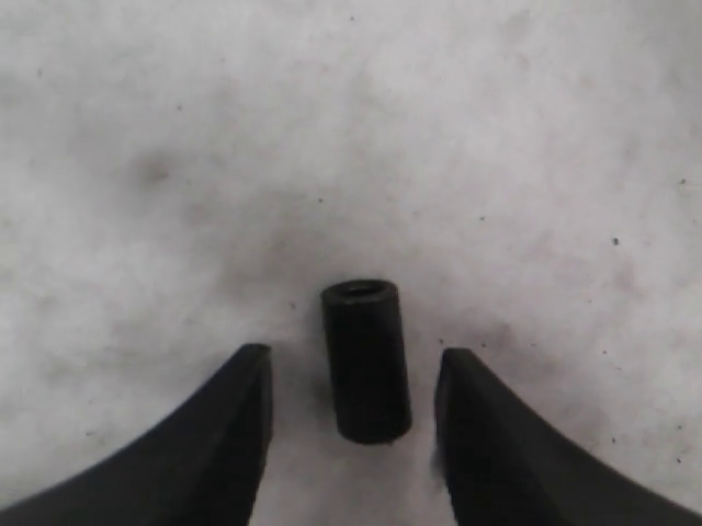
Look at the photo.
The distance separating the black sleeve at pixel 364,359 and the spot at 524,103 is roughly 2.9 inches.
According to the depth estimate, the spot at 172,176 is 4.4 inches from the camera.
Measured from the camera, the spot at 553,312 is 5.7 inches away.
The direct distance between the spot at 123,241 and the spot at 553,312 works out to 4.2 inches.
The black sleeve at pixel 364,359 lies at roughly 4.5 inches from the camera.
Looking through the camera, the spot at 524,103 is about 5.3 inches away.
